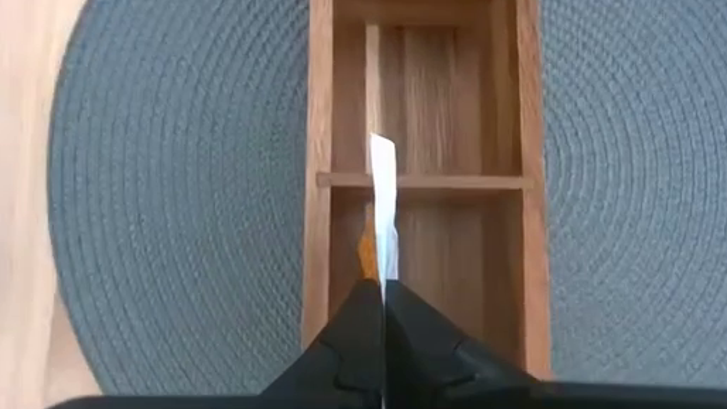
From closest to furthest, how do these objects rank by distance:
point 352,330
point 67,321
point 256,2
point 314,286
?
point 352,330 → point 314,286 → point 67,321 → point 256,2

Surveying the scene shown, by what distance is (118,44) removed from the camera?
19.8 cm

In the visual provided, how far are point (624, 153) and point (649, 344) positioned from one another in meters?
0.08

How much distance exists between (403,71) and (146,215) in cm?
12.6

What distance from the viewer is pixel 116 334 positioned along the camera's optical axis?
0.18 metres

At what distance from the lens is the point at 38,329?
0.18m

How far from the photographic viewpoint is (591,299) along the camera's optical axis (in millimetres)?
201

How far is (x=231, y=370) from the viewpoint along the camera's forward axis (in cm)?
18.3

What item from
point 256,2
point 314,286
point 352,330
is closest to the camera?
point 352,330

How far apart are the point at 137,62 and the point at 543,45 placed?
0.18 metres

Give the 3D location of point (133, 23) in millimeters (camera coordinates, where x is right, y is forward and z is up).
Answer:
(-103, 200, 81)

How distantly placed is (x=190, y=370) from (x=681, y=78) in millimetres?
252

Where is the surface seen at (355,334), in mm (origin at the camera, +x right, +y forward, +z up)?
(-1, 74, -21)

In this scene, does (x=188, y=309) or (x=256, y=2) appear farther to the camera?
(x=256, y=2)

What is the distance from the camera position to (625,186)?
20.9cm

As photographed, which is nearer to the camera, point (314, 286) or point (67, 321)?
point (314, 286)

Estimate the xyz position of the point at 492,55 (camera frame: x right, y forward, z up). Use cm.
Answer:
(4.9, 18.1, 5.7)

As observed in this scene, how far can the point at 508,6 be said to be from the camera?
167mm

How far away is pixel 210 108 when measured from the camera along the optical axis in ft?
0.65

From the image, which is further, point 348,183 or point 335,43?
point 335,43

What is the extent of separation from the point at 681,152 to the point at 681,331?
3.12 inches

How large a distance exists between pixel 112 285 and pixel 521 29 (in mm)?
185

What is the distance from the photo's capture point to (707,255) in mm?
208
